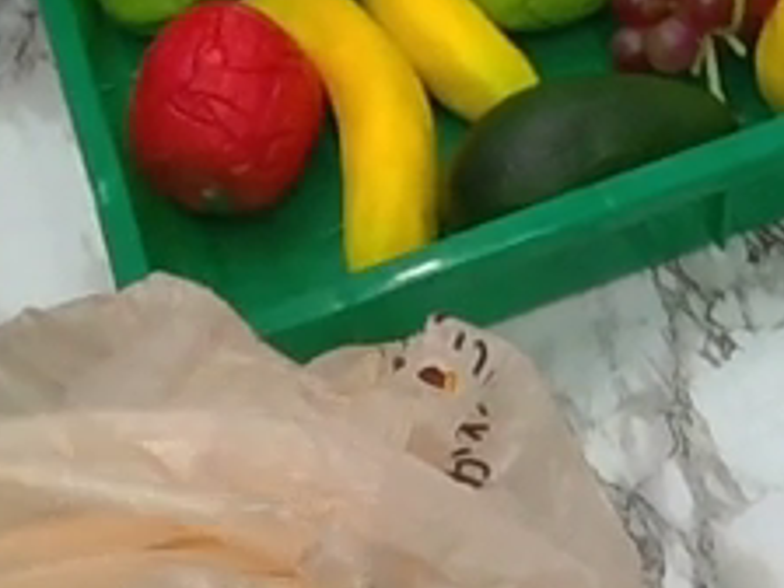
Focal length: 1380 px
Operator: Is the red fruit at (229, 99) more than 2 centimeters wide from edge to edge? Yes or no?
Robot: yes
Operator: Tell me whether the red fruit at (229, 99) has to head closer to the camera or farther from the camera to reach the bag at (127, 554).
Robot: closer
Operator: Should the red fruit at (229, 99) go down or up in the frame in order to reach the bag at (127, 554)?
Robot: down
